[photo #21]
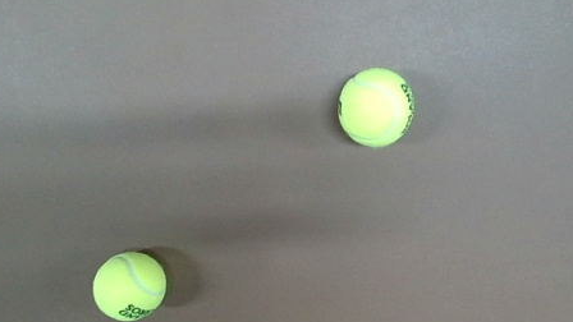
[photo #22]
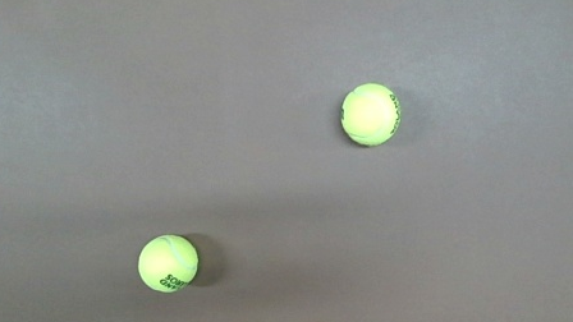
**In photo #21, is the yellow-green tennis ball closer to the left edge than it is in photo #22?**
No.

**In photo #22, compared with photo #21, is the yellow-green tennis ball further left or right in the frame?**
Left.

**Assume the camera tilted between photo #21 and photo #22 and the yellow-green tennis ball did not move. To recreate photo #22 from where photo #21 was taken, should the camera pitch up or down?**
Up.

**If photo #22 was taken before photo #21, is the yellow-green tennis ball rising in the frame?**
Yes.

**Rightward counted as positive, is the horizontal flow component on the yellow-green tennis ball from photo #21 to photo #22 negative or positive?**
Negative.

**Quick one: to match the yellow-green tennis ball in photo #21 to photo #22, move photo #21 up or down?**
Down.

